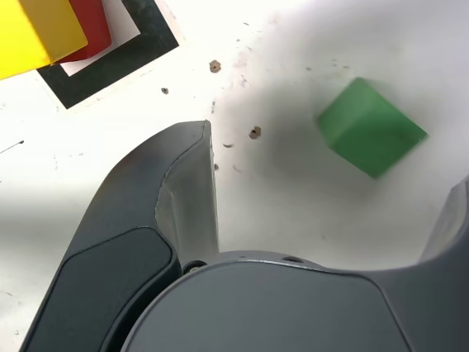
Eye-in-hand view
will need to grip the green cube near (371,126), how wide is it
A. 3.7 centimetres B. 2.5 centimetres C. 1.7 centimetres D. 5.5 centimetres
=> D
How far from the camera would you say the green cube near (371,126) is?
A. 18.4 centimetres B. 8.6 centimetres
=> A
